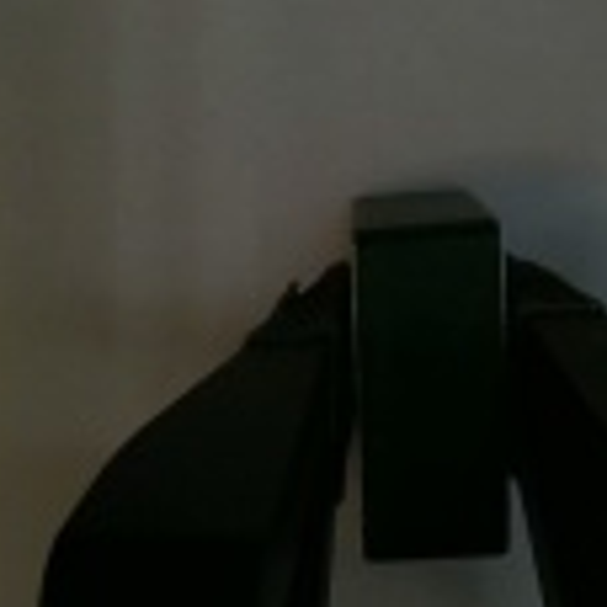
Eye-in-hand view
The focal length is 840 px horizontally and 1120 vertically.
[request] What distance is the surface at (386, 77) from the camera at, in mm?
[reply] About 149 millimetres.
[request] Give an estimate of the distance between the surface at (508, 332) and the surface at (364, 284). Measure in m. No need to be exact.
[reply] It's about 0.02 metres.
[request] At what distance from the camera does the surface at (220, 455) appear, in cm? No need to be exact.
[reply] It's 9 centimetres away.
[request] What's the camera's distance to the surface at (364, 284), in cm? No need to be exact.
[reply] Around 12 centimetres.
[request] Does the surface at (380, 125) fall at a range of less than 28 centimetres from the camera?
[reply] yes
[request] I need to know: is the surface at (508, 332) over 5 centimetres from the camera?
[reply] yes
